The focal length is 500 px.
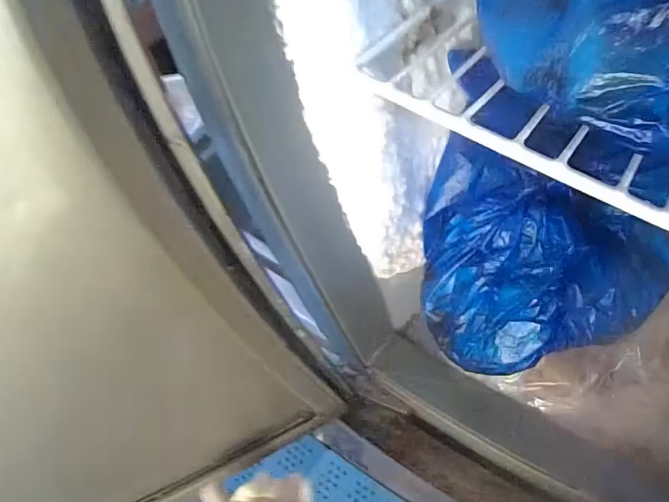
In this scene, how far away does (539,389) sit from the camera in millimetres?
395

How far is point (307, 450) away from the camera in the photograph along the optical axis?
4.291ft

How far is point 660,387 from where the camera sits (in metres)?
0.361

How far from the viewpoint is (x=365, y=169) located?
323 millimetres

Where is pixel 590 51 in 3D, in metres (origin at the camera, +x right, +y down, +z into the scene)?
(0.091, -0.072, 0.153)

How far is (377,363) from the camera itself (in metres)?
0.499

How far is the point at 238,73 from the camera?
239 mm

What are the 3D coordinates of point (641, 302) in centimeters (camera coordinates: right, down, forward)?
(24.1, 4.9, 34.7)

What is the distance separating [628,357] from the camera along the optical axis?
1.139 feet

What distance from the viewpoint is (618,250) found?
337mm

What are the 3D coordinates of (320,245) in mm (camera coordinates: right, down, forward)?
(-10, -4, 348)

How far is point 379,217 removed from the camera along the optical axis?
0.360m
